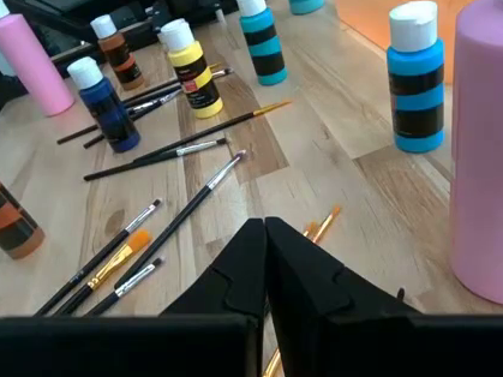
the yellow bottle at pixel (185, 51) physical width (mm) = 32
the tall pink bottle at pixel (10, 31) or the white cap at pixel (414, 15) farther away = tall pink bottle
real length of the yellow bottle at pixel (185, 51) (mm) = 99
